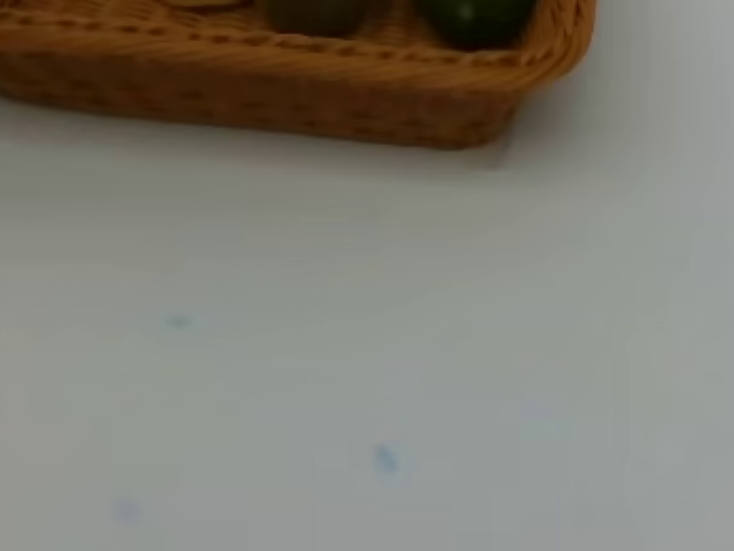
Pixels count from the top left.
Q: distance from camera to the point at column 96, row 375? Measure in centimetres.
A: ~48.7 centimetres.
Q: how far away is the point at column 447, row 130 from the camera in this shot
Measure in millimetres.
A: ~558 millimetres.
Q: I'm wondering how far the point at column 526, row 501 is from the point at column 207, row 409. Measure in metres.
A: ~0.120 metres.
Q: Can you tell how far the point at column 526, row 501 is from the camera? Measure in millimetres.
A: ~454 millimetres.
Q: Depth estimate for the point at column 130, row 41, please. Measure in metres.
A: ~0.521 metres.
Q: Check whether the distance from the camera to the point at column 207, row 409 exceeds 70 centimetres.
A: No.
